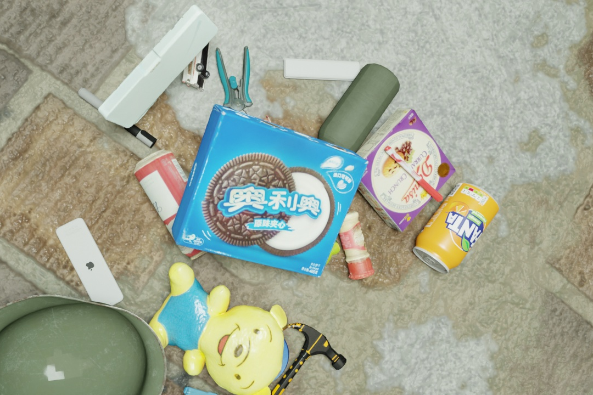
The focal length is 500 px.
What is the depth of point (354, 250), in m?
0.806
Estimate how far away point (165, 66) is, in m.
0.705
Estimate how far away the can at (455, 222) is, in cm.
83.4
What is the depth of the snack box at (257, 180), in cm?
72.9
